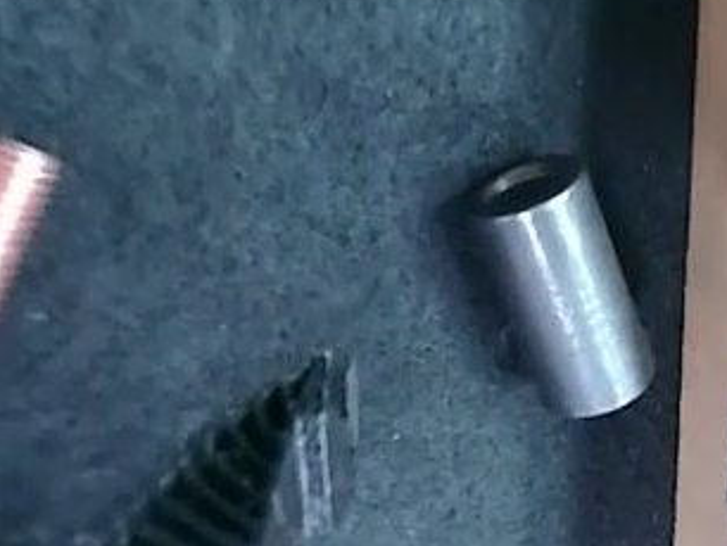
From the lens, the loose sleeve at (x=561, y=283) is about 16.6 cm away.
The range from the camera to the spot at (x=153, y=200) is 15.5 cm.
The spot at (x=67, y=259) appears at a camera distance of 15.5 cm.
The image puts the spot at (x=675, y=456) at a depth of 20.1 cm.
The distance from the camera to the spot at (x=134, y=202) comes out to 15.4 cm.
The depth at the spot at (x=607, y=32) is 16.7 cm.
